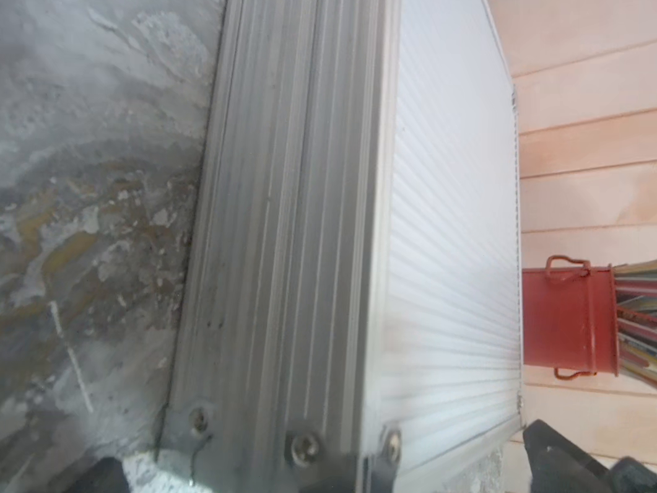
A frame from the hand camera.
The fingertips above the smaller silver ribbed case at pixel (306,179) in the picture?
no
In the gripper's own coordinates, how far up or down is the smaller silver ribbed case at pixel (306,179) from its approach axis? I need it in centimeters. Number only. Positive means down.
-5.3
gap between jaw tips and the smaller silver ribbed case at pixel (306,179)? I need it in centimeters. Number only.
6.5
